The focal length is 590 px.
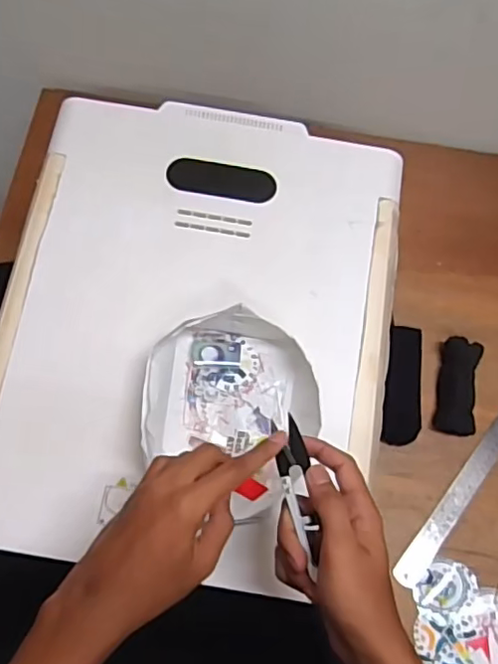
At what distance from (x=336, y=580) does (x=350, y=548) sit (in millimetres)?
22

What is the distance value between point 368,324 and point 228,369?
156 millimetres

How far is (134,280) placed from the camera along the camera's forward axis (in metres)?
0.613

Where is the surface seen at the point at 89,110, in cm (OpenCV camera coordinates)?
(-18.6, -25.7, 69.3)

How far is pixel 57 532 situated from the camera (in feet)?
1.708

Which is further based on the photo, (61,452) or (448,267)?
(448,267)

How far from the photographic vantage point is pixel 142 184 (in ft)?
2.158

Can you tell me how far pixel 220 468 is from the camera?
0.403 m

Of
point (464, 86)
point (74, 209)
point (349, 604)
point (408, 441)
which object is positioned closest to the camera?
point (349, 604)

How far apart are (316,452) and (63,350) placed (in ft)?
0.938

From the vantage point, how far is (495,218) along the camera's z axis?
2.951 feet

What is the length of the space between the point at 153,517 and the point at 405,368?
0.494 meters

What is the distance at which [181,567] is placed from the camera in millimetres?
380

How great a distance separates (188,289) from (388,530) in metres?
0.386

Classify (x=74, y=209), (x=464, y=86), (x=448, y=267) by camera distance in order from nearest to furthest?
(x=74, y=209)
(x=448, y=267)
(x=464, y=86)

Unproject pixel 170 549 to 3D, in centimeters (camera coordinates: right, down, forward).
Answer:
(-5.2, 14.2, 37.4)

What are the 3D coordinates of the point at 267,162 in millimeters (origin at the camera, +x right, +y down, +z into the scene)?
(21, -191, 680)

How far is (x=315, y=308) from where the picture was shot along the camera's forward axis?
625 millimetres

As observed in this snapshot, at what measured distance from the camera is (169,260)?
2.051 ft

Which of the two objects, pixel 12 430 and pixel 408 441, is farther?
pixel 408 441

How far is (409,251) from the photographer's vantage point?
848 millimetres

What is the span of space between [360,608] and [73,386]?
13.53 inches
